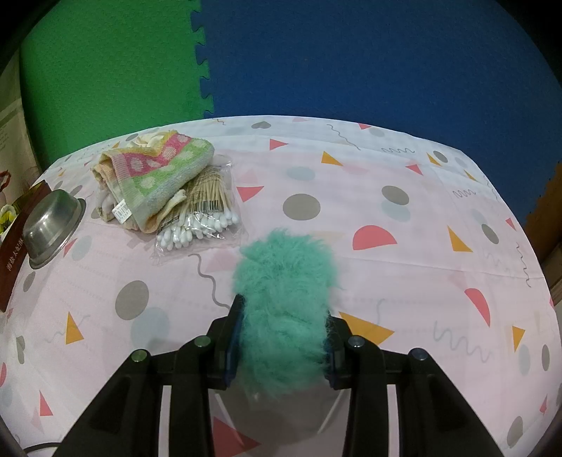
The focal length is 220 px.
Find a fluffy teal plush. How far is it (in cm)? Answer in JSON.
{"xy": [285, 275], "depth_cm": 10.8}
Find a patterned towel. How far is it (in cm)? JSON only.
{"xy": [147, 175], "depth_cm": 14.4}
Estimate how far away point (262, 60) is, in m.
0.266
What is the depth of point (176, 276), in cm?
13.7
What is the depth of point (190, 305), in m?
0.124
